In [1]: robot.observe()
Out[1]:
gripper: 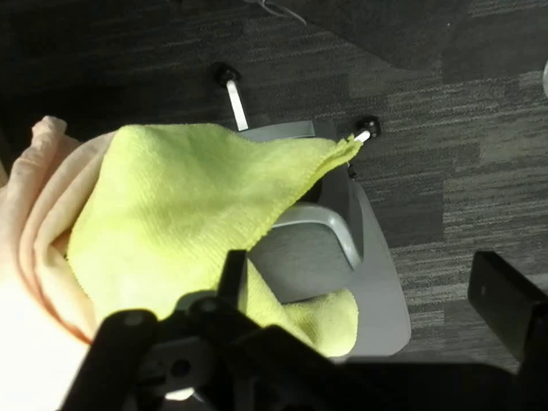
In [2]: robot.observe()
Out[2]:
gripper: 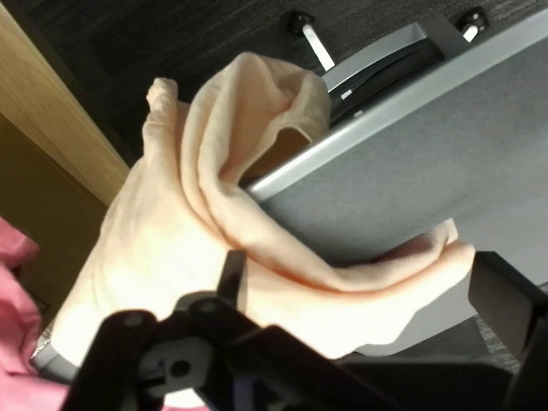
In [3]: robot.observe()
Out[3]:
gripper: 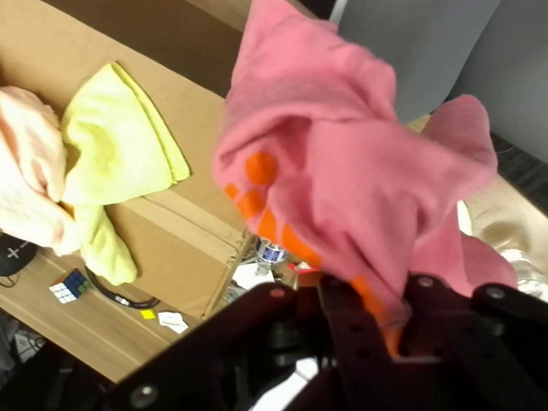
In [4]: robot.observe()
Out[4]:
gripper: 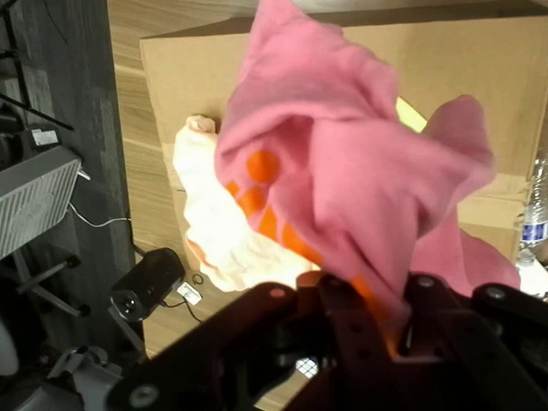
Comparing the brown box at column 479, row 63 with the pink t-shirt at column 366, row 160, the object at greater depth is the brown box.
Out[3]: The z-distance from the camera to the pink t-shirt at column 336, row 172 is 0.13 m.
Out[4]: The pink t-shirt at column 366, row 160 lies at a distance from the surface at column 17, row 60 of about 2.46 m.
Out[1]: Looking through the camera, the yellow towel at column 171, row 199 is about 0.19 m away.
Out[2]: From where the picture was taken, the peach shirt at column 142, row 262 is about 0.19 m away.
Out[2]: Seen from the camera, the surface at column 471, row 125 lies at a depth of 0.15 m.
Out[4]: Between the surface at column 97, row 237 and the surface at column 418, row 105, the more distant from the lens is the surface at column 97, row 237.
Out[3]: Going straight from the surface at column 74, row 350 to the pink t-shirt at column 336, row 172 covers 1.44 m.
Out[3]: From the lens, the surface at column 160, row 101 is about 0.49 m away.
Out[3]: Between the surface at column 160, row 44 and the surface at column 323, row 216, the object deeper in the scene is the surface at column 160, row 44.
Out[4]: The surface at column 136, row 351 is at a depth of 3.03 m.
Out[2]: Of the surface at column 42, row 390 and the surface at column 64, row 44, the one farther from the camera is the surface at column 64, row 44.
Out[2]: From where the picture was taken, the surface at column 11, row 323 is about 0.25 m away.
